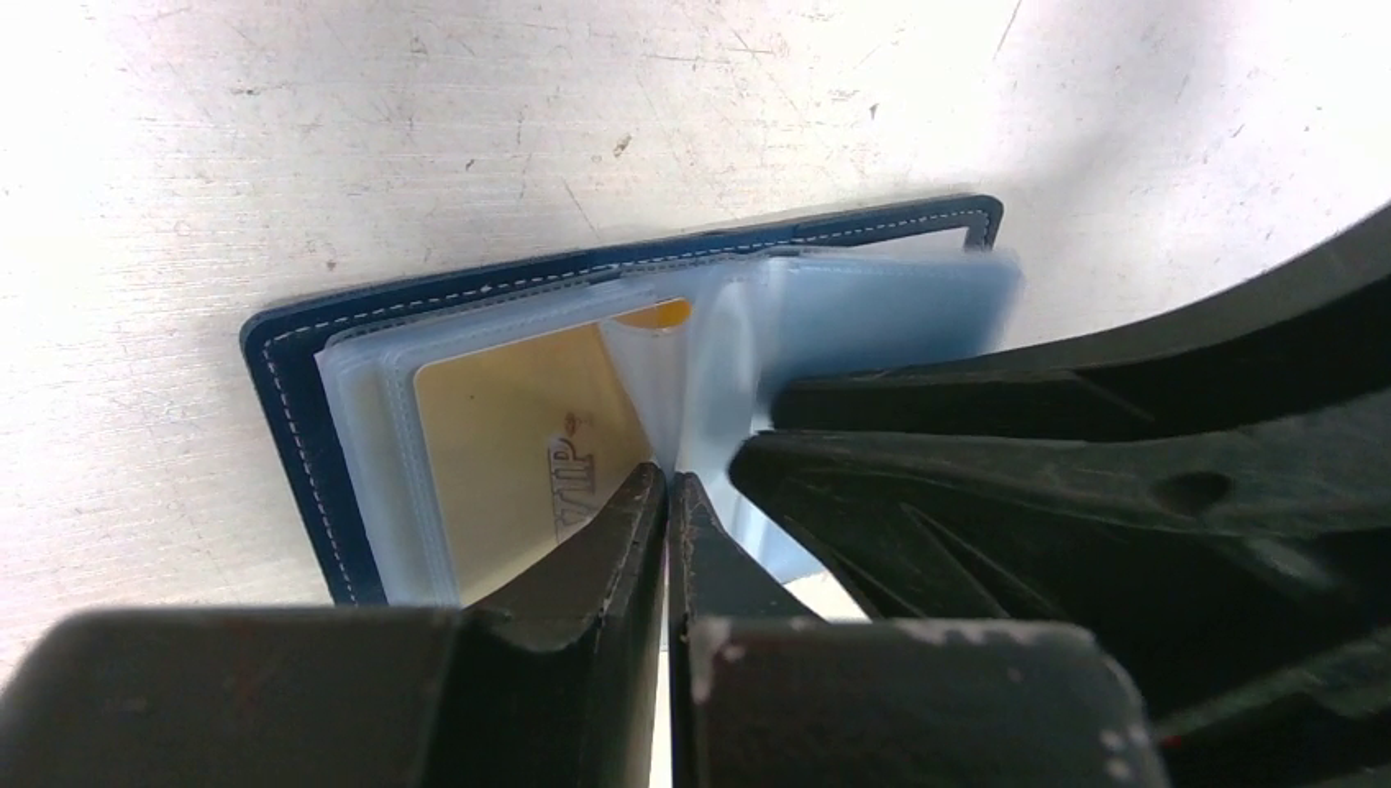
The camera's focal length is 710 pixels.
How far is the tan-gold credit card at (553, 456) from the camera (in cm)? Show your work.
Real size ≈ 4.4 cm
Edges: (436, 487), (644, 433)
Size in pixels = √((644 − 436)² + (487 − 433)²) = 215 px
Distance = focal length × real size / size in pixels = 710 × 4.4 / 215 = 14.5 cm
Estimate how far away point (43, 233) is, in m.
0.096
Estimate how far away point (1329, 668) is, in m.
0.089
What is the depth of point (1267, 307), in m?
0.116
